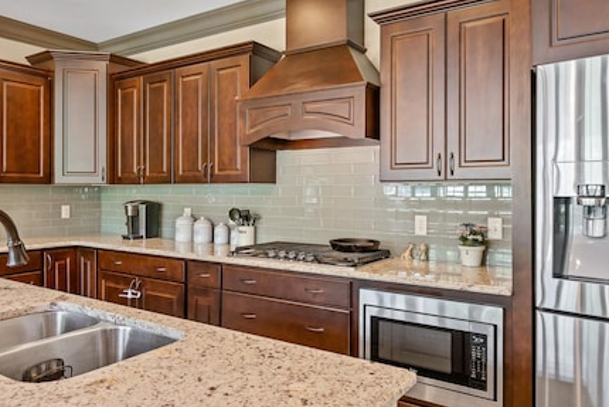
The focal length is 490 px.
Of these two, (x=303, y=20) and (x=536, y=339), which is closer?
(x=536, y=339)

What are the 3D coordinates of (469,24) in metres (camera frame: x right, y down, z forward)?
(0.85, -0.92, 2.51)

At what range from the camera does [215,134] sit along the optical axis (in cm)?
360

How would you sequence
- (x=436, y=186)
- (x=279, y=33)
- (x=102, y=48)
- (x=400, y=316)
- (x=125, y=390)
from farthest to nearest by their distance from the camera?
(x=102, y=48) > (x=279, y=33) > (x=436, y=186) > (x=400, y=316) > (x=125, y=390)

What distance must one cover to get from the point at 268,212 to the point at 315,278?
1113 mm

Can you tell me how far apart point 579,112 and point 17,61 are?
431 cm

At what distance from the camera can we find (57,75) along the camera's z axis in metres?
4.13

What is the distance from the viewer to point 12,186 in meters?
4.22

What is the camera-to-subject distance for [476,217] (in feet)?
9.42

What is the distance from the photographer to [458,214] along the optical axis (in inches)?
116

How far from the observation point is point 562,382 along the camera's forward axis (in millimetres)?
2034

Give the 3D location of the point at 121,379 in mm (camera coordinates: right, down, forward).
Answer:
(-405, 387, 1103)

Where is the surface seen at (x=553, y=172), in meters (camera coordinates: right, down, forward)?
(1.02, -0.13, 2.02)

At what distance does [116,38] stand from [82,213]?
1702 millimetres

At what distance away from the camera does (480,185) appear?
2855 millimetres

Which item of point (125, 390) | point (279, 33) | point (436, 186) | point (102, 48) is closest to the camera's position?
point (125, 390)

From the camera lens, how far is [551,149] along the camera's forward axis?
6.68 feet

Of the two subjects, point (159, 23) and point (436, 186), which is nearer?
point (436, 186)

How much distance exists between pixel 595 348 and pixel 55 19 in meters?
4.43

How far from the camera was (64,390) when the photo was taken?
1043 millimetres

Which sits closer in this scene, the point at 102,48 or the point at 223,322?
the point at 223,322

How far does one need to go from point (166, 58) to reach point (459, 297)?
3.36 m

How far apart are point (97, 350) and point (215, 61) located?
98.9 inches
